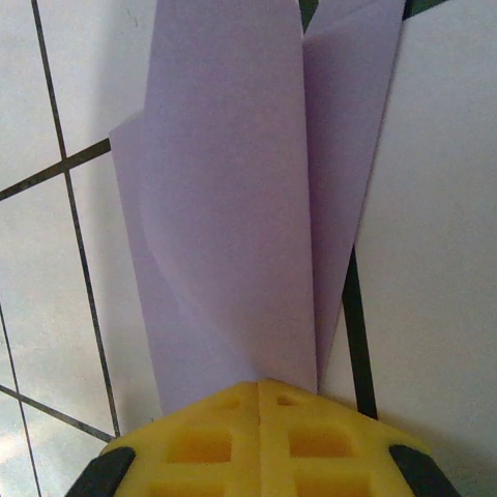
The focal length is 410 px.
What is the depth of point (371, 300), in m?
0.073
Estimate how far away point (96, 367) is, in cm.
14.8
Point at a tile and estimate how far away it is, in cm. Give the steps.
Position in the image: (29, 228)
Edges: (22, 193), (66, 413)
Apparent size = sqrt((66 - 22)**2 + (413 - 193)**2) = 224 px
Actual size ~ 9.5 cm
Distance = focal length * actual size / apparent size = 410 * 9.5 / 224 = 17.4 cm
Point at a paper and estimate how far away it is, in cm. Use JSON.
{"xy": [213, 175], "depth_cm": 7.9}
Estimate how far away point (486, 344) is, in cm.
6.2
